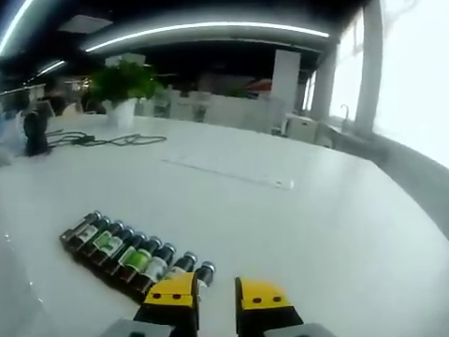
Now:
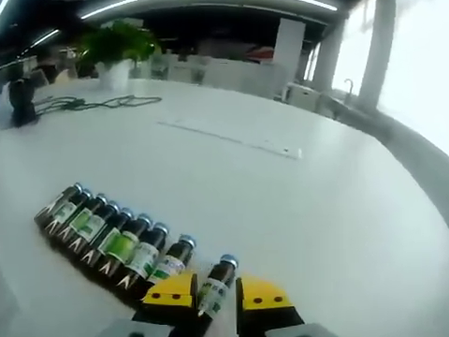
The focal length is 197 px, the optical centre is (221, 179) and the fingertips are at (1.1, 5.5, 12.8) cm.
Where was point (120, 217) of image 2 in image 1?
[135, 238]
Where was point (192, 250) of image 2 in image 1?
[194, 263]
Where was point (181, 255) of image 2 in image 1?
[186, 266]
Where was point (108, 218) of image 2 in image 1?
[125, 239]
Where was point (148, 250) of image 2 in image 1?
[159, 263]
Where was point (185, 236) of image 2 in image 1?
[189, 253]
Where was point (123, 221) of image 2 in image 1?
[138, 241]
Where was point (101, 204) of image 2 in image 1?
[119, 228]
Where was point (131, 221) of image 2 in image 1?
[144, 241]
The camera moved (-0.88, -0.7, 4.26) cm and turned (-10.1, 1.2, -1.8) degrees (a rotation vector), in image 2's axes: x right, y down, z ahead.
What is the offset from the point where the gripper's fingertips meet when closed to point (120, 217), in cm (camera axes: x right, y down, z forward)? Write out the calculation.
In image 1: (135, 238)
Lens distortion: too large to triangulate
Estimated depth ≈ 15.4 cm
Right of the camera ≈ -8.9 cm
Down from the camera ≈ 3.3 cm
Offset = (right, down, depth) - fingertips = (-8.9, 3.3, 15.4) - (1.1, 5.5, 12.8) = (-10.0, -2.2, 2.6) cm
Between the fingers? no
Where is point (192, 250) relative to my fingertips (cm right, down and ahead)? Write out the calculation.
In image 1: (194, 263)
Lens distortion: too large to triangulate
Estimated depth ≈ 14.5 cm
Right of the camera ≈ -2.3 cm
Down from the camera ≈ 5.5 cm
Offset = (right, down, depth) - fingertips = (-2.3, 5.5, 14.5) - (1.1, 5.5, 12.8) = (-3.4, 0.0, 1.7) cm
Between the fingers? no
